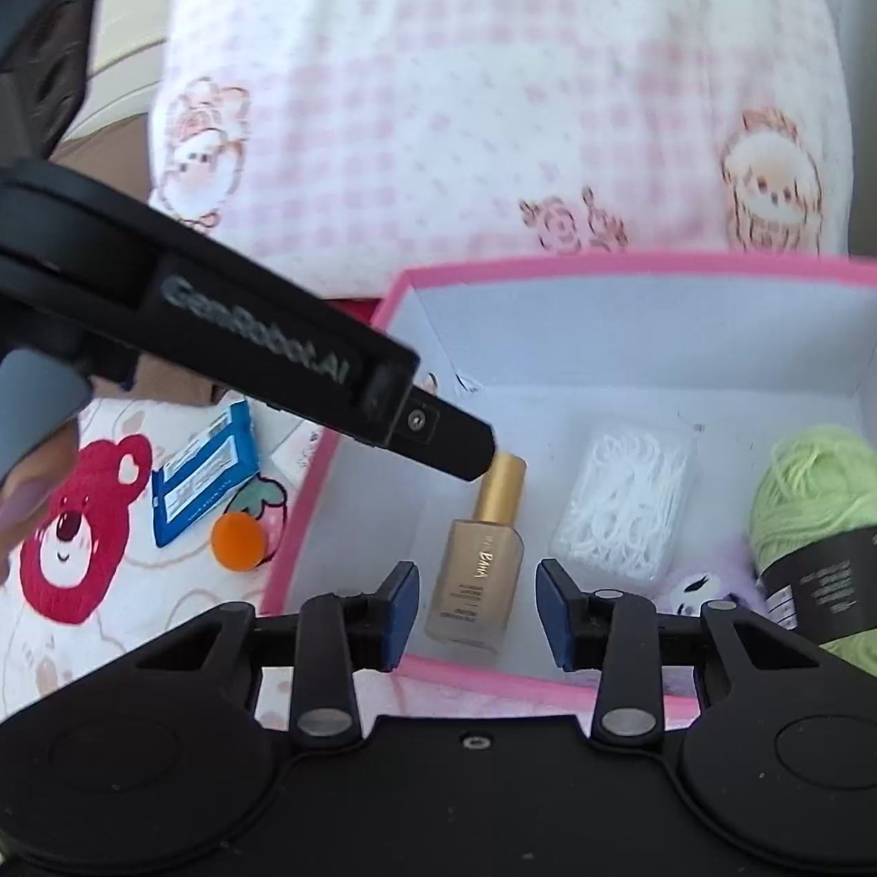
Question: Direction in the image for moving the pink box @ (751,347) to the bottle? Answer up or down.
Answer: down

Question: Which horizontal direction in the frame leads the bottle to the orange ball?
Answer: left

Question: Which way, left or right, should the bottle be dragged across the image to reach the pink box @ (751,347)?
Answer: right

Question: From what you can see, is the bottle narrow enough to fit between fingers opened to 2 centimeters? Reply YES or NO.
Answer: NO

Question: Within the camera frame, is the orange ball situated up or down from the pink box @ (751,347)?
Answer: down

